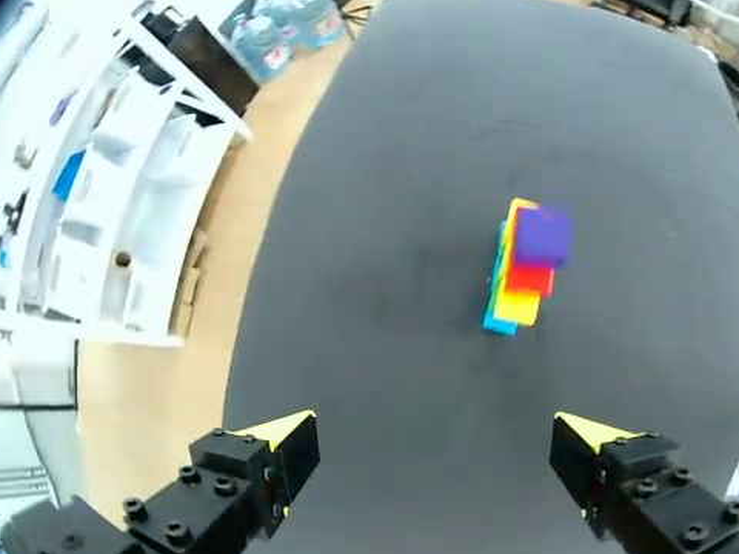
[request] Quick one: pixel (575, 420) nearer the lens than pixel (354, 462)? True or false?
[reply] true
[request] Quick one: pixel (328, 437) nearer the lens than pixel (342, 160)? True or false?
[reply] true
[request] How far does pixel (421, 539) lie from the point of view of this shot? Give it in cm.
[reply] 27.0 cm, roughly.
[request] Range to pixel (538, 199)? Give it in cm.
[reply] Its depth is about 31.0 cm.
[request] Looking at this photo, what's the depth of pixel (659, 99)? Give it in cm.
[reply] Maybe 27.5 cm.
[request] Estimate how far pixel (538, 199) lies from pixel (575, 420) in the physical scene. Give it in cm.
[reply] roughly 29.2 cm
